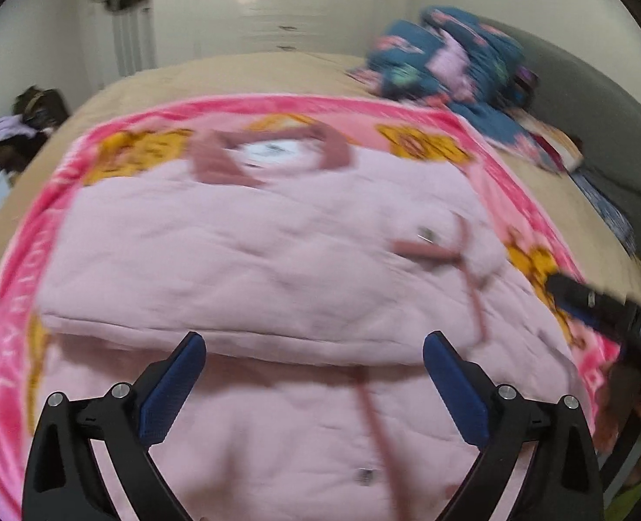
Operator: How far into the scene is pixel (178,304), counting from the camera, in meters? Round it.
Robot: 0.16 m
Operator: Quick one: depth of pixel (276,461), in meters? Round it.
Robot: 0.14 m
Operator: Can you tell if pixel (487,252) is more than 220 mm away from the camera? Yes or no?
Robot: Yes
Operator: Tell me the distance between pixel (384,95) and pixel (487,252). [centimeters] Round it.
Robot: 68 cm
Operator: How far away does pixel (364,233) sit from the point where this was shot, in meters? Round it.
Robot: 0.22 m
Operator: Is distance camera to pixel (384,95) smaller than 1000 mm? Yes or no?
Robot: Yes
